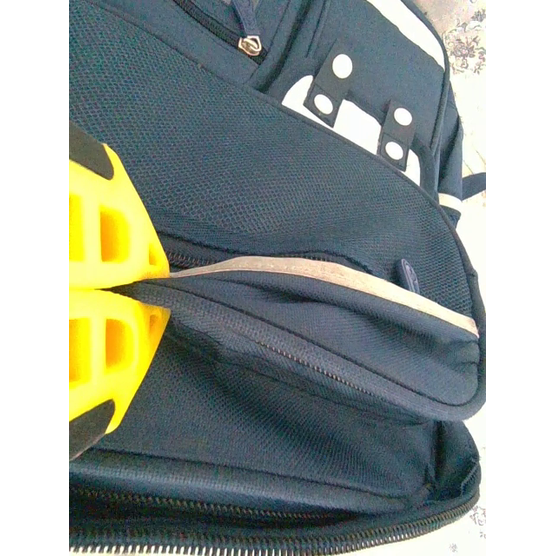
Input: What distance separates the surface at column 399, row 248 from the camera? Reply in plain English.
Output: Roughly 5.5in from the viewpoint.
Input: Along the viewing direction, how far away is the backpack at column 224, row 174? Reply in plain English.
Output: 4.8in.
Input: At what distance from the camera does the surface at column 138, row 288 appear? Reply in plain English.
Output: Close to 2.9in.
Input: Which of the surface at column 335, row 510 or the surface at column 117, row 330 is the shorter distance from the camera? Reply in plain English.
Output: Going with the surface at column 117, row 330.
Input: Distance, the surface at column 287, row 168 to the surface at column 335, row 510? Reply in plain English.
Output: 4.5in or so.
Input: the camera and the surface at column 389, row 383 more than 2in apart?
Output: Yes
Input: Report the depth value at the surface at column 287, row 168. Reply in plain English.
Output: 5.2in.
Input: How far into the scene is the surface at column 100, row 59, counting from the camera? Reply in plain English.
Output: Close to 4.4in.
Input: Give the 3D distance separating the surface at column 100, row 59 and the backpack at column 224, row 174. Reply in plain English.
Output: 2.1in
